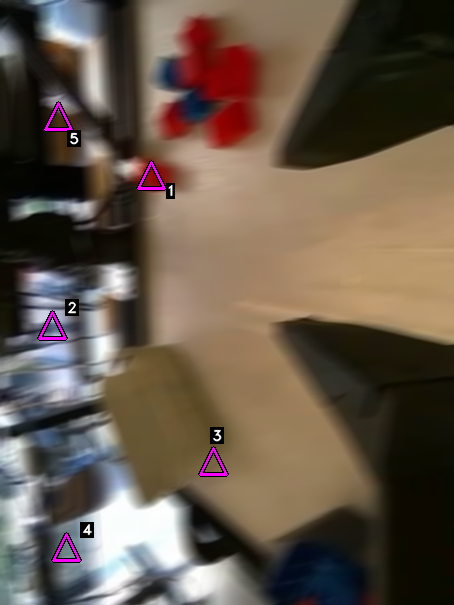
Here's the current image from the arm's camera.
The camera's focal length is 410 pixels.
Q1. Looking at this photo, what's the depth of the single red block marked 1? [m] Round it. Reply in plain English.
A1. The single red block marked 1 lies at roughly 0.6 m from the camera.

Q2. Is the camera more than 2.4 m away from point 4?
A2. yep

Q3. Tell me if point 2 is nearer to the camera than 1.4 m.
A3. nope

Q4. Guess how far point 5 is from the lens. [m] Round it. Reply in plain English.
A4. The camera is separated from point 5 by 2.8 m.

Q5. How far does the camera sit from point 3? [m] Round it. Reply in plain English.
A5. The z-distance from the camera to point 3 is 0.5 m.

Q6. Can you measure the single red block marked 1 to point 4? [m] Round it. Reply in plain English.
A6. In the real scene, the single red block marked 1 and point 4 are separated by 4.1 m, point to point.

